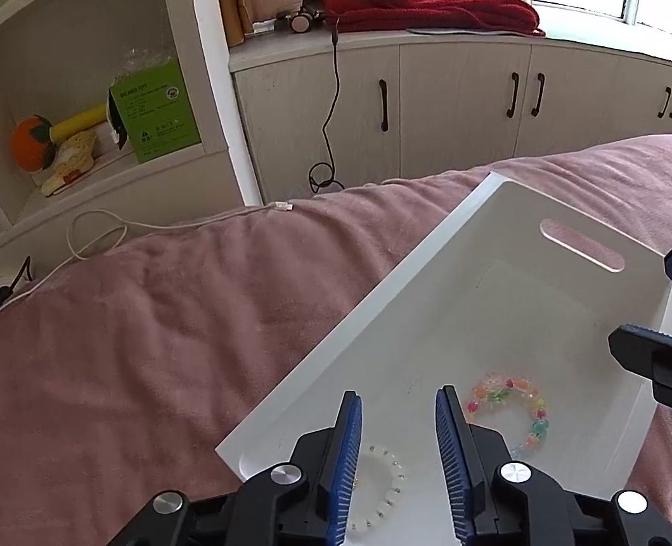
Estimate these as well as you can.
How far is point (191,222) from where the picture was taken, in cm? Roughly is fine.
Roughly 48 cm.
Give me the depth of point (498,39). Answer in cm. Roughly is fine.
Roughly 73 cm.
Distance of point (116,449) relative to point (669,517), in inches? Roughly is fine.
Roughly 18 in.
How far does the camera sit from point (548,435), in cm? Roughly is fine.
Roughly 24 cm.
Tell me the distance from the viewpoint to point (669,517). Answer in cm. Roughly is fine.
Roughly 16 cm.
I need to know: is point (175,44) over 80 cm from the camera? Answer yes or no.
No.
